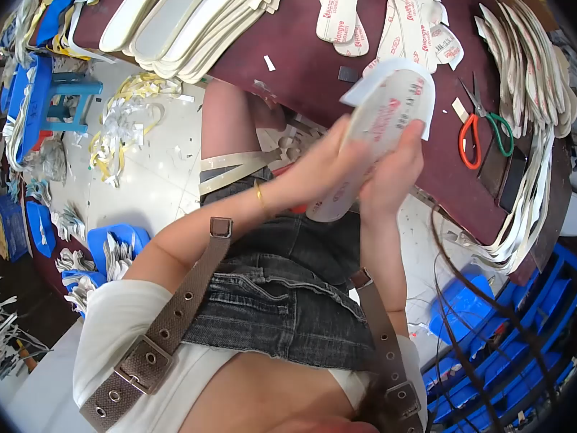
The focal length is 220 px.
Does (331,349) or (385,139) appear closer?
(331,349)

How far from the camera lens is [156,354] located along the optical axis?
4.48 inches

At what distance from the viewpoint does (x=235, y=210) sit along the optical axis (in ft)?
0.86

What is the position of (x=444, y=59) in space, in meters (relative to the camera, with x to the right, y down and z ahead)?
(0.274, -0.268, 0.235)

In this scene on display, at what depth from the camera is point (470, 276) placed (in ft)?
3.79

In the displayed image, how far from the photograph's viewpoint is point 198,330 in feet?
0.49

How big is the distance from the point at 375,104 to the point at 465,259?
4.852ft

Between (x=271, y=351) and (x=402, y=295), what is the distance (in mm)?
238

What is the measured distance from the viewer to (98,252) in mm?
1094

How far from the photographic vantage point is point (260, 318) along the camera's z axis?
18.2 cm

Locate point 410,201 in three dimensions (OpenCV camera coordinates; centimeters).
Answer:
(63.8, -7.7, 103.3)

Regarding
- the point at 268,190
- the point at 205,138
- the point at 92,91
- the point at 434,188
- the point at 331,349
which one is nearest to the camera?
the point at 331,349

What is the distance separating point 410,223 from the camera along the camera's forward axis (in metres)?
1.07

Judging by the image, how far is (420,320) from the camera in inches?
49.99

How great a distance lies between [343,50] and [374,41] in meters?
0.06

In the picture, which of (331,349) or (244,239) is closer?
(331,349)

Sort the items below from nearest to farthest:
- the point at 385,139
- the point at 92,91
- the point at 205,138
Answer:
the point at 385,139 < the point at 205,138 < the point at 92,91

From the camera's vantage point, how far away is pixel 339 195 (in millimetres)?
286

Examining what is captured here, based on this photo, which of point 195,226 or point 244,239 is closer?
point 195,226

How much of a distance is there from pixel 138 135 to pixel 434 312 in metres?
2.23

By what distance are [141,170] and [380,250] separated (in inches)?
49.71

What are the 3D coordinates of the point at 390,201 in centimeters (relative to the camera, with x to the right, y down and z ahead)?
(11.3, -1.6, 22.8)

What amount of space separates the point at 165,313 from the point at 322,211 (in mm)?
235
